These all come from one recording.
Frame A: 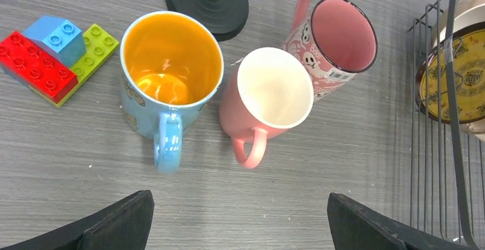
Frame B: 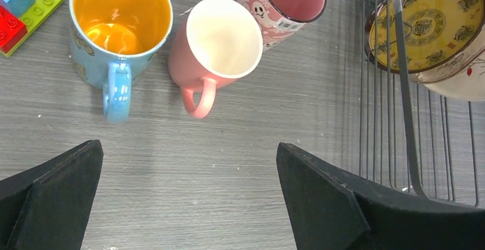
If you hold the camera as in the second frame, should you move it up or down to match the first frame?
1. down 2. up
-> 2
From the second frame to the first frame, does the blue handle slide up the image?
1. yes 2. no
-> 2
